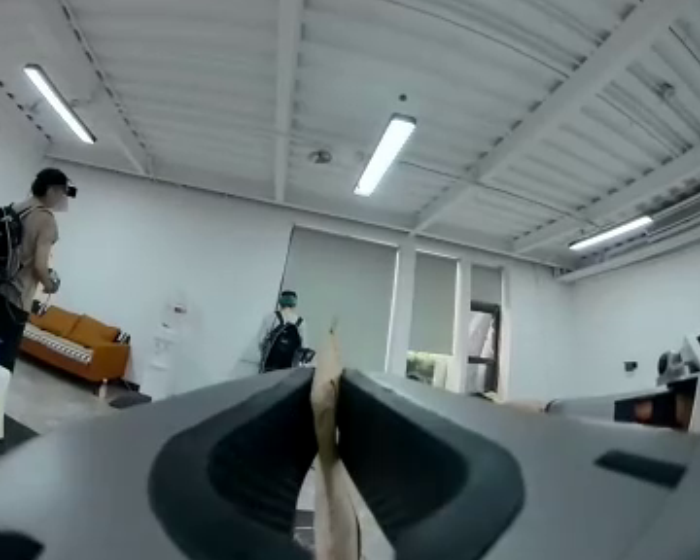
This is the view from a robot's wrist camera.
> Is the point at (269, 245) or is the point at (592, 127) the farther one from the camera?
The point at (269, 245).
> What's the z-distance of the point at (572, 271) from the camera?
4.55 m.
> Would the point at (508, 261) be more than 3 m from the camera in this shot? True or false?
True.
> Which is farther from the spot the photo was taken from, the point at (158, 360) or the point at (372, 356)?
The point at (372, 356).
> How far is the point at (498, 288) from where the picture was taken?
4.54 m.
